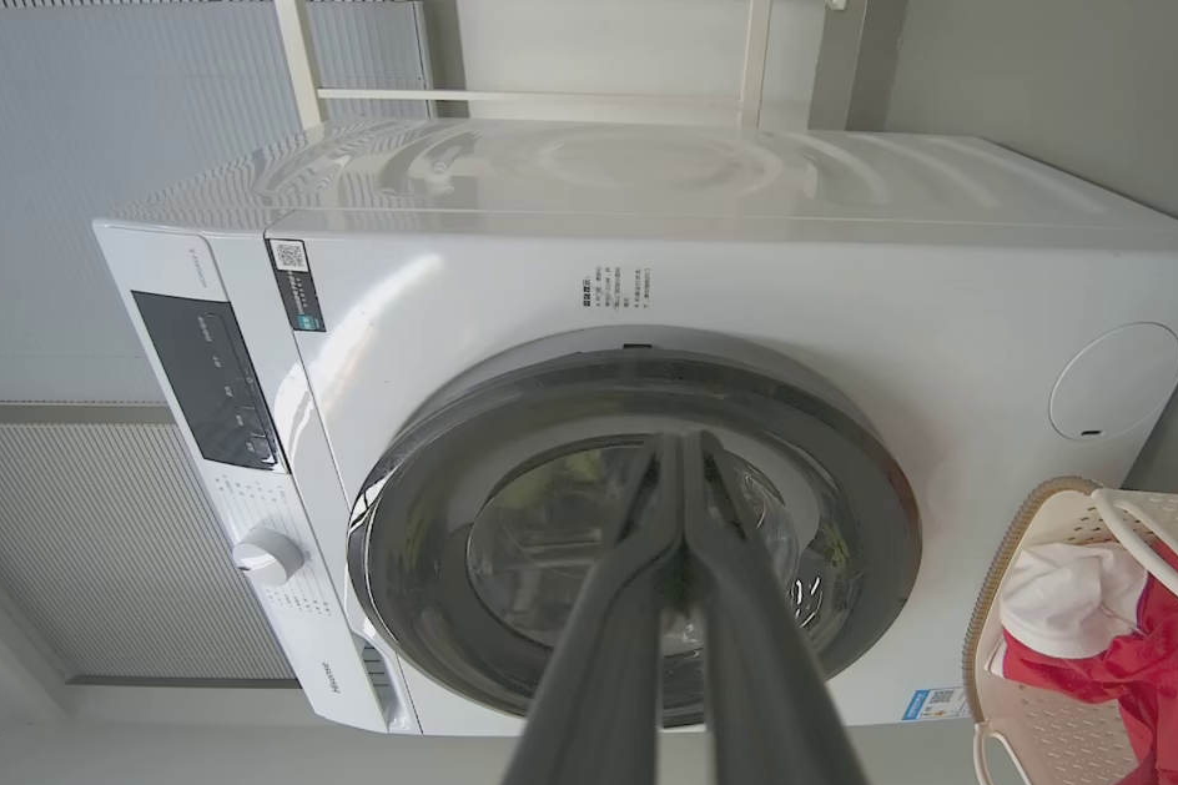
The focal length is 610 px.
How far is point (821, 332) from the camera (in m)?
0.40
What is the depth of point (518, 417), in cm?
39.0
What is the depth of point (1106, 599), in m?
0.42
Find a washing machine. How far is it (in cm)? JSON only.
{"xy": [449, 301], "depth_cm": 39.0}
